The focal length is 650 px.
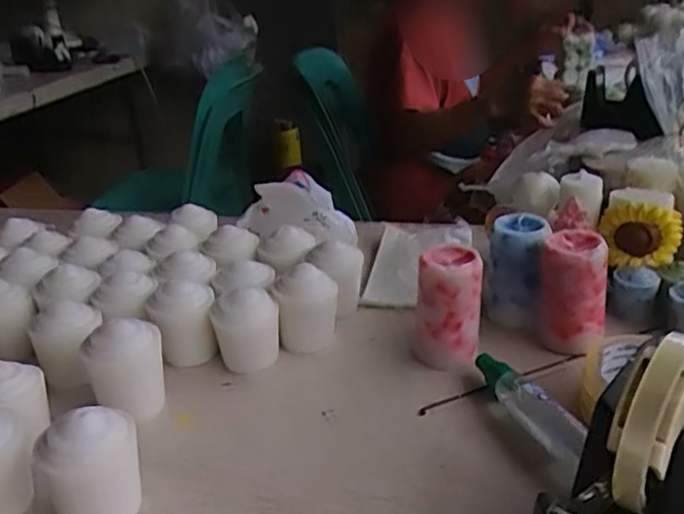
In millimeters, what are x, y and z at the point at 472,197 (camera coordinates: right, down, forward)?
(265, -121, 1321)

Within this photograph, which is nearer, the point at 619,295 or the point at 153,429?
the point at 153,429

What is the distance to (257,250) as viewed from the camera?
664 millimetres

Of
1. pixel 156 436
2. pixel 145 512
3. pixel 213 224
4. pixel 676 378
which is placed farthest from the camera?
pixel 213 224

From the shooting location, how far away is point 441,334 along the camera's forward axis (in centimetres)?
53.2

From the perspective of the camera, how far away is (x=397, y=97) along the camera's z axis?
1311 millimetres

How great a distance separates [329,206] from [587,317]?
0.30 meters

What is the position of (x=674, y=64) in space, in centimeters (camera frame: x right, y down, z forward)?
(31.5, -18.2, 61.5)

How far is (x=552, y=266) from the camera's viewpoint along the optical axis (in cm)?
52.3

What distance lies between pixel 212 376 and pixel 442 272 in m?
0.21

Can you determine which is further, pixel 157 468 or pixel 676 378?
pixel 157 468

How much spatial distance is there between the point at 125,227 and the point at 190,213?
0.07 m

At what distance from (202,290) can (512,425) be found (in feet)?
0.92

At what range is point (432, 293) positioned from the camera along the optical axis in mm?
522

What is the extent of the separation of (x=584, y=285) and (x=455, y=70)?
88.2cm

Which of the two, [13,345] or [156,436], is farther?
[13,345]

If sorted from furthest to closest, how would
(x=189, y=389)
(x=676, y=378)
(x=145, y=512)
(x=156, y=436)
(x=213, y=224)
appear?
1. (x=213, y=224)
2. (x=189, y=389)
3. (x=156, y=436)
4. (x=145, y=512)
5. (x=676, y=378)

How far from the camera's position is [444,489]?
1.407 feet

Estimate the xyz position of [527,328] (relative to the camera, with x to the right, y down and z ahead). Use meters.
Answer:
(0.167, 0.064, 0.585)

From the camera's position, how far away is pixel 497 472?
43.9 centimetres

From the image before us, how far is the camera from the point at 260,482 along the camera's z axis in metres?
0.43

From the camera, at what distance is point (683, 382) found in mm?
302

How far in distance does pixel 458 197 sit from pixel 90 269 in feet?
2.82
